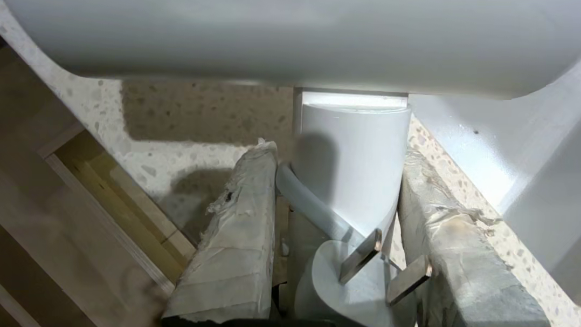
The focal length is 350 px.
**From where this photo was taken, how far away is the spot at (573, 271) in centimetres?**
~21.0 centimeters

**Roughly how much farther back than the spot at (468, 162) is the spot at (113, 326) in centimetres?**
~30.5 centimeters

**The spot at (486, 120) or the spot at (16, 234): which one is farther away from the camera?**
The spot at (16, 234)

